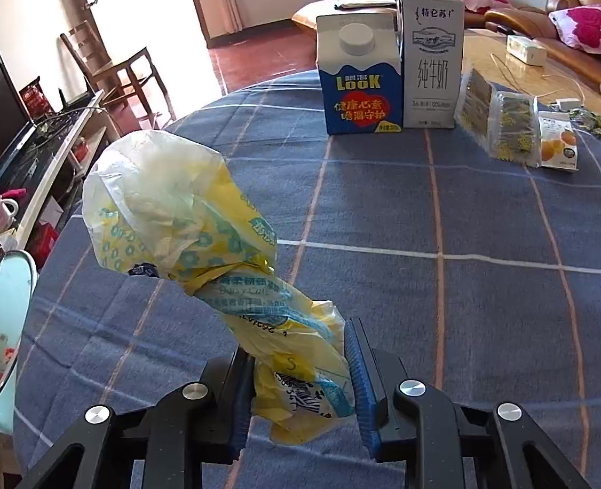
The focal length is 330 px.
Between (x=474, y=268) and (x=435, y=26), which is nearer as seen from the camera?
(x=474, y=268)

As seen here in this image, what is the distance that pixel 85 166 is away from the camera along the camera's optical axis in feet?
3.548

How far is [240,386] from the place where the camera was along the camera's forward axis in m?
0.083

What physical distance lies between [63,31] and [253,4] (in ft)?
6.465

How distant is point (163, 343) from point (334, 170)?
0.600 feet

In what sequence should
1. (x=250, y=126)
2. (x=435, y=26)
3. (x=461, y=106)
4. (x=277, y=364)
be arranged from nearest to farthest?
(x=277, y=364), (x=435, y=26), (x=461, y=106), (x=250, y=126)

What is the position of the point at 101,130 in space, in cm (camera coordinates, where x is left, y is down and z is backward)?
(93.6, -53.8, -128.6)

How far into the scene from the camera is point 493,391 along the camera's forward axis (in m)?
0.133

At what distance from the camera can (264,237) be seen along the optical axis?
0.310 feet

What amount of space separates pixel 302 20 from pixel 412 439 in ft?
8.514

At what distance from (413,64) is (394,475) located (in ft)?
0.959

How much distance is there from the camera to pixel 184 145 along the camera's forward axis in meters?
0.092

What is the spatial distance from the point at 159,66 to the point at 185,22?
0.612m

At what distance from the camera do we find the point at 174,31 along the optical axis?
2.712 metres

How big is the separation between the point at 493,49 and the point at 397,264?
1.159m

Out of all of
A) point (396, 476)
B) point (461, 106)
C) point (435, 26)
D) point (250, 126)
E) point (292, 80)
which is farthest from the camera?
point (292, 80)

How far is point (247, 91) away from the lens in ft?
1.235

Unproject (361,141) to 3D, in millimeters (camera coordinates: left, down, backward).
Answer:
(-55, -93, -286)

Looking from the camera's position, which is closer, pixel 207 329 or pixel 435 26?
pixel 207 329

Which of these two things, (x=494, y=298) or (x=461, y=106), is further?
(x=461, y=106)

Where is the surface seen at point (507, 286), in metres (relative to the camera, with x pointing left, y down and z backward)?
(-0.125, 0.025, -0.170)

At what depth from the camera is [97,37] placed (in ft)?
5.996

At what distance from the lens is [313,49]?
232.6 cm
